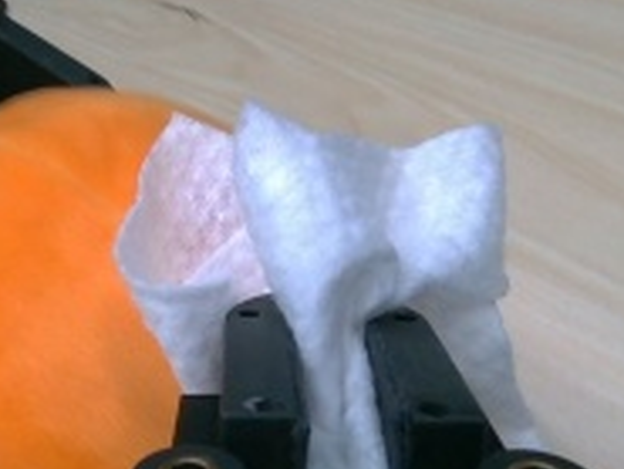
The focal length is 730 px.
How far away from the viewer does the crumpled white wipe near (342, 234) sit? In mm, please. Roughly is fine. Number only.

92

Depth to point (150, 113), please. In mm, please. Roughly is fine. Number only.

158

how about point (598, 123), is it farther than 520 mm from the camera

no

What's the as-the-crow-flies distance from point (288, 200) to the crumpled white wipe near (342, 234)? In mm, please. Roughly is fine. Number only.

8

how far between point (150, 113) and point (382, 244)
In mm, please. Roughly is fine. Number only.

80

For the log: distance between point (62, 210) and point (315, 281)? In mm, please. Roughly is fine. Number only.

62

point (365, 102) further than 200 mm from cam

yes

